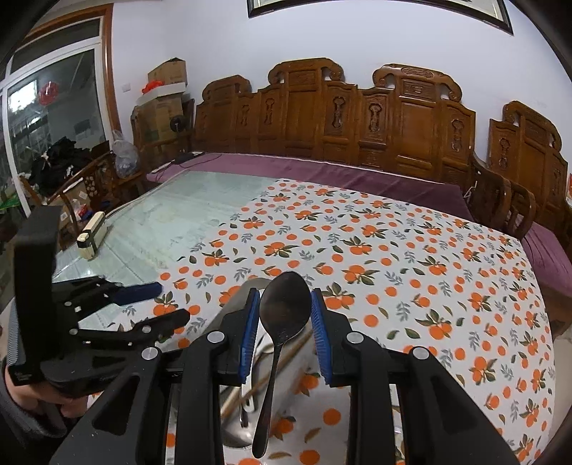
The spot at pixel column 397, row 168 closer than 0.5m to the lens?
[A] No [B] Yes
[A] No
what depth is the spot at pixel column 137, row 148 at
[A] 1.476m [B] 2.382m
[A] 1.476m
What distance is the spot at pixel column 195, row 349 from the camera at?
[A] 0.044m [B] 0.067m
[B] 0.067m
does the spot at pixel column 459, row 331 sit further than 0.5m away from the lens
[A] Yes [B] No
[B] No
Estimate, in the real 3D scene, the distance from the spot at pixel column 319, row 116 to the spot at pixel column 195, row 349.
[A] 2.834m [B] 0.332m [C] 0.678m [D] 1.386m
[D] 1.386m
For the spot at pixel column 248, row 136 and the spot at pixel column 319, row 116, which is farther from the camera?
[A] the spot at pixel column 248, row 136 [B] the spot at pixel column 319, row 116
[A] the spot at pixel column 248, row 136
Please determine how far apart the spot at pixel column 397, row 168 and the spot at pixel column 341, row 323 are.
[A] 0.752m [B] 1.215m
[B] 1.215m
